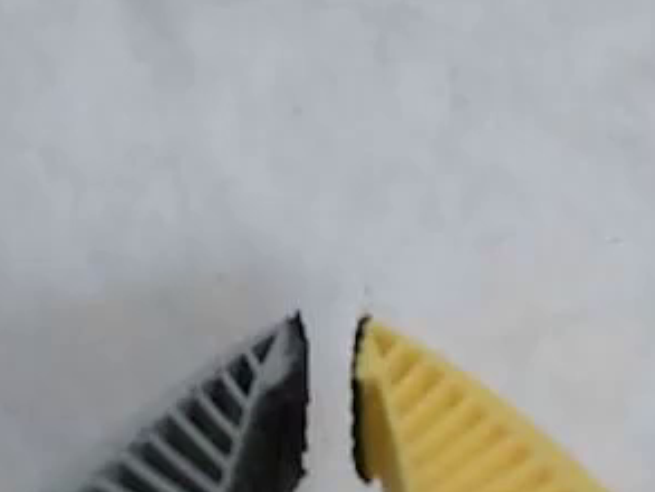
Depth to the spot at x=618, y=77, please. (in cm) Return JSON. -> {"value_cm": 18.4}
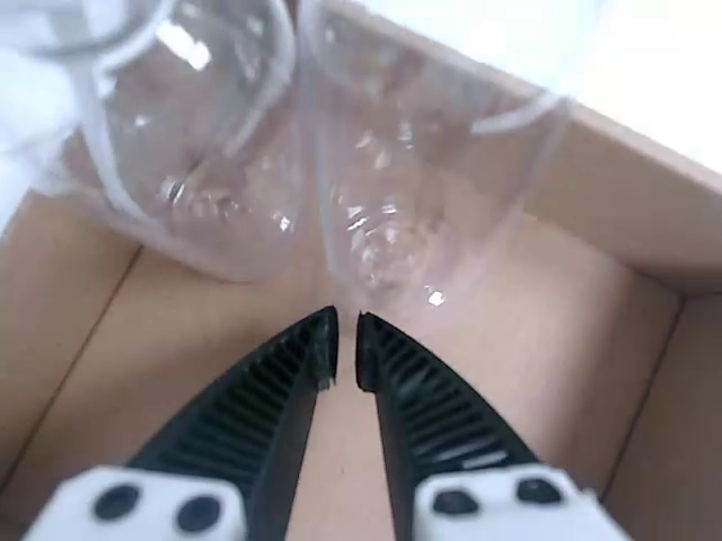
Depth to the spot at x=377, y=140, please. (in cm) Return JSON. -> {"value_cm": 16.0}
